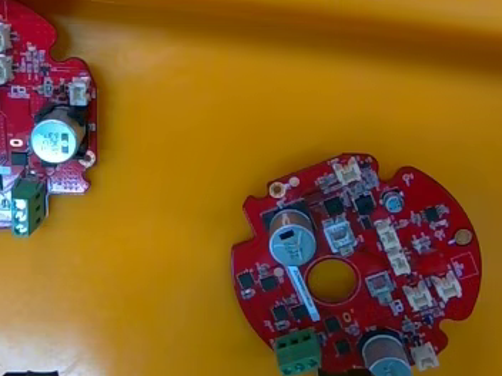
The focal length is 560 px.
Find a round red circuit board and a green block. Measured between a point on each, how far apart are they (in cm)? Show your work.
Round red circuit board: at (411, 257), depth ≈ 20.6 cm
Green block: at (297, 352), depth ≈ 21.0 cm
Offset in the image plane ≈ 5.5 cm
Depth offset = 21.0 - 20.6 = 0.4 cm
Straight-line distance = √(offset in the image plane² + depth offset²) = √(5.5² + 0.4²) = 5.5 cm
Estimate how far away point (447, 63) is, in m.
0.20
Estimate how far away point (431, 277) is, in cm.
20.7
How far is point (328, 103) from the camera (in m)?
0.21
